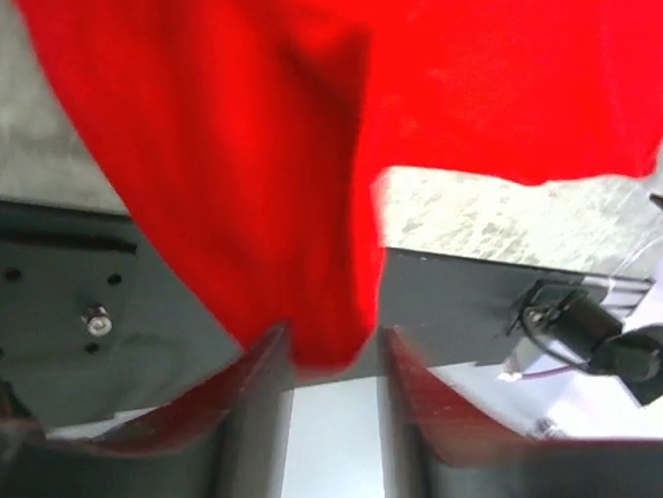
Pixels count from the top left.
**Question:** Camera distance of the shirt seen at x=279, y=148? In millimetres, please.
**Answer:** about 202 millimetres

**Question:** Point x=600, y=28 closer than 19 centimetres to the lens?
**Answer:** no

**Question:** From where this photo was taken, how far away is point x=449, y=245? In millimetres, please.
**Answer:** about 405 millimetres

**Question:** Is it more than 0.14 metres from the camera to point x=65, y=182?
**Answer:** yes

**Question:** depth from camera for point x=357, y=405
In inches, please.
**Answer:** about 18.1 inches

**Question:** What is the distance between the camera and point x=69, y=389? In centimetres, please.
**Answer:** about 27.2 centimetres

